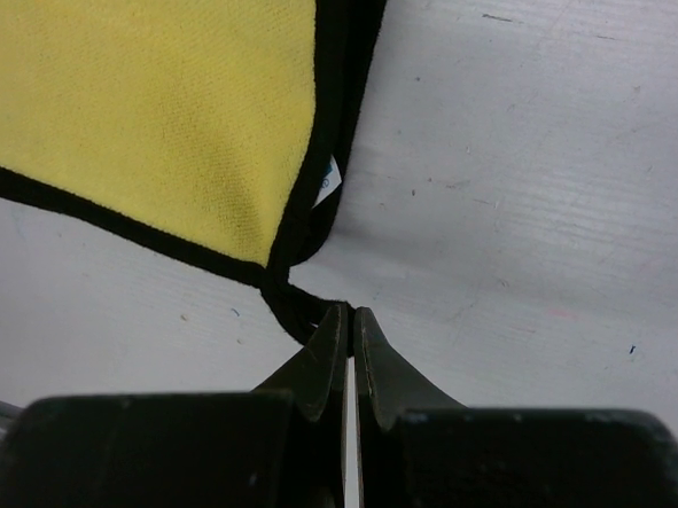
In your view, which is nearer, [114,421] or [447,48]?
[114,421]

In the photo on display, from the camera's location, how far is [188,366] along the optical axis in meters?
0.251

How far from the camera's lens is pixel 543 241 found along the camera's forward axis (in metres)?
0.173

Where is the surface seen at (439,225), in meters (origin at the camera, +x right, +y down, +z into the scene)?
(0.041, -0.012, 0.181)

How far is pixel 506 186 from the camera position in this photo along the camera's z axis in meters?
0.168

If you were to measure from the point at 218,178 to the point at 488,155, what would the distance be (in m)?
0.108

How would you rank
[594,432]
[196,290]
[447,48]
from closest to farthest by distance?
[594,432]
[447,48]
[196,290]

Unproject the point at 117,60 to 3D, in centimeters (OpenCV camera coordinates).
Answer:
(-8.7, -7.6, 18.1)

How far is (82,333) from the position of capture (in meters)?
0.262

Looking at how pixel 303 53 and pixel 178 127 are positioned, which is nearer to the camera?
pixel 303 53

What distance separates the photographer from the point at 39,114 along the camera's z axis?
0.651 ft

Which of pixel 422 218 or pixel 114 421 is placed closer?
pixel 114 421

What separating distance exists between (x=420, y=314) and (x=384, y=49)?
109mm

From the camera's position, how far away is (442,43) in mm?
155

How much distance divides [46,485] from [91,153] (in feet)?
0.658

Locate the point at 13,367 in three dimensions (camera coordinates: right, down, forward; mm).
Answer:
(-208, 73, 292)

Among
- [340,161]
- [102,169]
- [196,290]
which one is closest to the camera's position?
[340,161]

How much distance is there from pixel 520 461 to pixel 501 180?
15.2 cm

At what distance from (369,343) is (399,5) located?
0.116m

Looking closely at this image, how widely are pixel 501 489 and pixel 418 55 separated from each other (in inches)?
6.14

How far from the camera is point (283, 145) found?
0.175 meters

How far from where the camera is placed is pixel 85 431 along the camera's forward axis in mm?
32

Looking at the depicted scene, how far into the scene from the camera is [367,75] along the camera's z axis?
0.537ft
